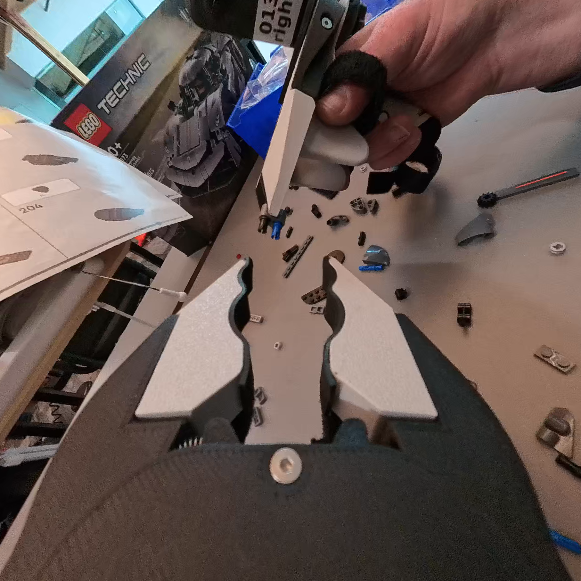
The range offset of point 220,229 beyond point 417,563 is 46.9 centimeters.
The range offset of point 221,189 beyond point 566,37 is 35.5 centimeters.
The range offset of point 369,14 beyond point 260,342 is 10.2 centimeters.
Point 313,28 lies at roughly 12.9 centimeters from the camera.
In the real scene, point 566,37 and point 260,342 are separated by 32.1 centimeters, point to point.
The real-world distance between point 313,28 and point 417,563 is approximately 19.7 centimeters.
